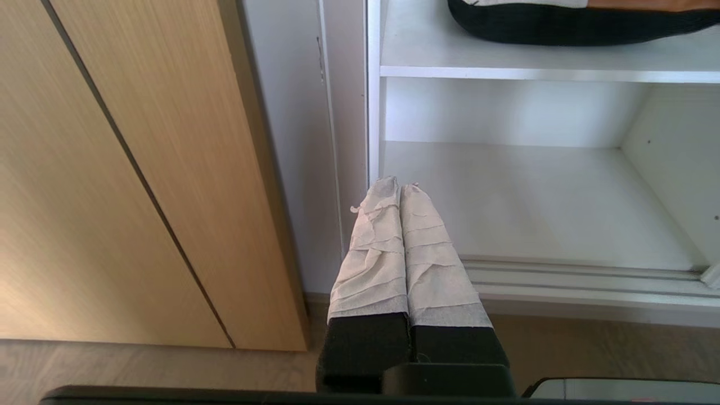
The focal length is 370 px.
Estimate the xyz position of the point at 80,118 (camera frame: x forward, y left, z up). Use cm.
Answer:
(41.6, 32.1, 10.2)

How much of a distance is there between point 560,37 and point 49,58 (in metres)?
0.707

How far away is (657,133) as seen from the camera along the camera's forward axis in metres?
0.931

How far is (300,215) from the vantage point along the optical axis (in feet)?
2.176

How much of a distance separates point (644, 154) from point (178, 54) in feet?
3.710

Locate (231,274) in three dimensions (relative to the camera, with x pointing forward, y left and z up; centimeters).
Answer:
(61.7, 21.7, -11.4)

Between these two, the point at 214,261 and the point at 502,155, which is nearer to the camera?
the point at 214,261

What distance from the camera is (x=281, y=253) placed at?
1.854 feet

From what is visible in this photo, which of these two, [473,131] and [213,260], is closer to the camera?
[213,260]

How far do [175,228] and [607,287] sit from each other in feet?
2.742

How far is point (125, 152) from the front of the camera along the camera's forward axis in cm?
44.7

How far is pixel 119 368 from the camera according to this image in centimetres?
71.6

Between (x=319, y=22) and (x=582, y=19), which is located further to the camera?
(x=582, y=19)

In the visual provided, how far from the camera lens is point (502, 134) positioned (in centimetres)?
104.5

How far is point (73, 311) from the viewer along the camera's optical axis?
2.519 ft

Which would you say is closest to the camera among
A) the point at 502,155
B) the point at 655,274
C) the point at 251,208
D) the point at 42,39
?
the point at 42,39

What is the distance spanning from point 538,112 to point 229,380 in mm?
1010

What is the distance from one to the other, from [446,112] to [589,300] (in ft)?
1.904

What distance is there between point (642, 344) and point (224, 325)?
0.806 m

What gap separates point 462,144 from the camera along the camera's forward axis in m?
1.057

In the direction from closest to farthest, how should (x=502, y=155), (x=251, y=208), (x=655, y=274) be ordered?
(x=251, y=208) < (x=655, y=274) < (x=502, y=155)

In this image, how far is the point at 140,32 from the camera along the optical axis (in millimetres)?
340

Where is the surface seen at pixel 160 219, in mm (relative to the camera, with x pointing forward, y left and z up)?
(535, 293, -18)
